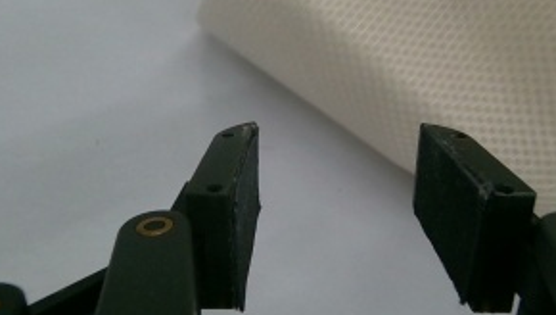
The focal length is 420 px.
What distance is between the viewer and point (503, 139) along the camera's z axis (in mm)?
174

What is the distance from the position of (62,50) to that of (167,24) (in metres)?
0.053

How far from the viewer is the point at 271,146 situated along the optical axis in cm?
21.5

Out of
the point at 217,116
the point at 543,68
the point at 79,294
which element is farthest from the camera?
the point at 217,116

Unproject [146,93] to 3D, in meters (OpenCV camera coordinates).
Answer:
(-0.063, -0.031, 0.204)

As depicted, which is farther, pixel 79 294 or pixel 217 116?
pixel 217 116

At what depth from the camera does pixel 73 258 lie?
0.172 m

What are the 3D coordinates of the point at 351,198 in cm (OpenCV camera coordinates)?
(3.9, 2.2, 21.9)

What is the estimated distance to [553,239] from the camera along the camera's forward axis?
0.067 metres

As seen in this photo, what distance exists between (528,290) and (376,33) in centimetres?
12.8

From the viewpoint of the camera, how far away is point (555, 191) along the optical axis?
0.174 metres

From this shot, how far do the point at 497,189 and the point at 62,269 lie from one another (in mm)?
162

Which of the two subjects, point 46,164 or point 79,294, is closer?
point 79,294

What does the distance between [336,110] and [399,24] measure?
48 millimetres

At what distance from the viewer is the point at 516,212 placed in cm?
7.4

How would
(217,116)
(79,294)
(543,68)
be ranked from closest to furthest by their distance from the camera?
(79,294)
(543,68)
(217,116)

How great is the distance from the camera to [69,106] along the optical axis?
192mm

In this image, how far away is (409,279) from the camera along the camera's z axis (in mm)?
212

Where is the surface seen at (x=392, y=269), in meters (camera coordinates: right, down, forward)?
(0.059, 0.057, 0.211)

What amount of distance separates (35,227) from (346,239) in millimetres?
138

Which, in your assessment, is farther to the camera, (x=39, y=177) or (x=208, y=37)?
(x=208, y=37)

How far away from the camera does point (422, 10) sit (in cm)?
17.8

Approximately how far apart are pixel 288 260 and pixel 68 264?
3.67 inches
